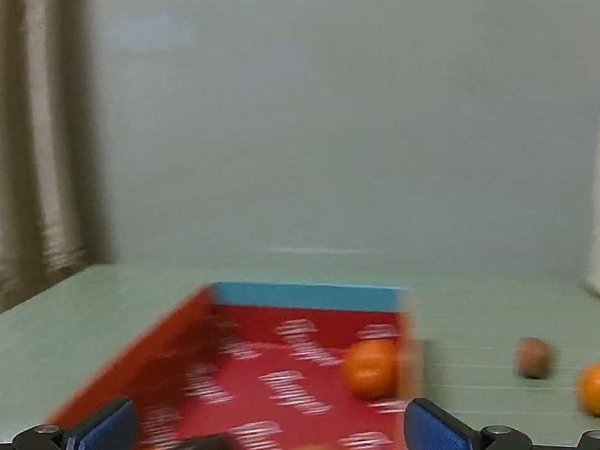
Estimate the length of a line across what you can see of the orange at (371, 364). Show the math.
Real span ≈ 4.1 cm
Edge pixels: (371, 340), (371, 401)
Span in the image = 401 − 340 = 61 px
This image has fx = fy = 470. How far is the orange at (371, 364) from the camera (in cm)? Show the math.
Distance from the camera = focal length × real span ÷ span in the image = 470 × 4.1 ÷ 61 = 31.6 cm
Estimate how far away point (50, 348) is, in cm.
41.7
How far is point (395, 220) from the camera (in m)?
0.594
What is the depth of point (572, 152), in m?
0.485
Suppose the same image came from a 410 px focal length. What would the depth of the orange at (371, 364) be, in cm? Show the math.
Distance from the camera = focal length × real span ÷ span in the image = 410 × 4.1 ÷ 61 = 27.6 cm
